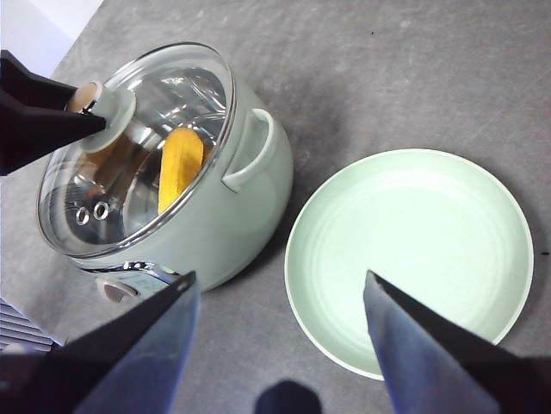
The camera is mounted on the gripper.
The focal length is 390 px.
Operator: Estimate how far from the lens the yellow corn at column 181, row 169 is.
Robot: From where the picture was taken, the yellow corn at column 181, row 169 is about 400 mm away.
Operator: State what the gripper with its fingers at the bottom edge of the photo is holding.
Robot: Nothing
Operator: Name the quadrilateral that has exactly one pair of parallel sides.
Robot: A trapezoid (trapezium in British English)
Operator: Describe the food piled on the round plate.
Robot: There is no food on the plate; it is empty.
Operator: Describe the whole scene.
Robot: A pale green pot with a clear lid sits on a grey surface beside an empty, pale green round plate, and a yellow item is visible through the lid. A black gripper reaches in from the upper left at the lid's knob. Two blurry dark fingers of another gripper are at the bottom of the view.
